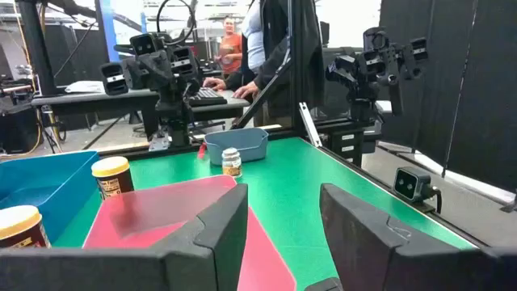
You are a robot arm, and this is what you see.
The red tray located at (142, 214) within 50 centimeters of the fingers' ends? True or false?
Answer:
true
